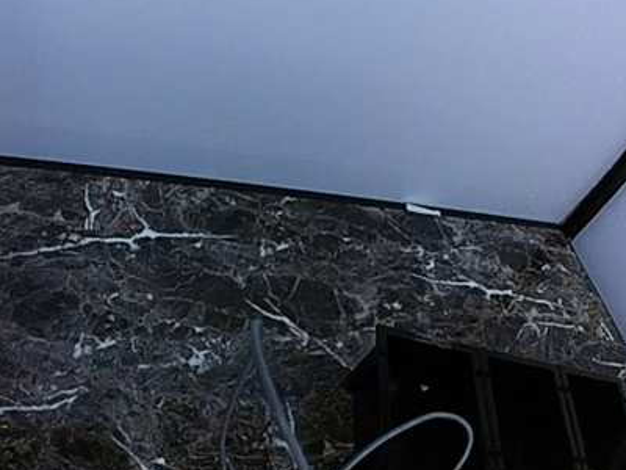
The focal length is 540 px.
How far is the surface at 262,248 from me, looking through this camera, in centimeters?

approx. 63.6 centimetres

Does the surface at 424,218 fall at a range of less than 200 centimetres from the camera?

yep

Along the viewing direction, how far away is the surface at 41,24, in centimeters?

approx. 48.1 centimetres

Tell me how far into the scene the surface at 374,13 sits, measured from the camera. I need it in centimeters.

approx. 56.9 centimetres

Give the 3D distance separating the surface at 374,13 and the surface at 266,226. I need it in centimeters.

approx. 28.6 centimetres

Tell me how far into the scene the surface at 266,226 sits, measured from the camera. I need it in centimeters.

approx. 66.1 centimetres

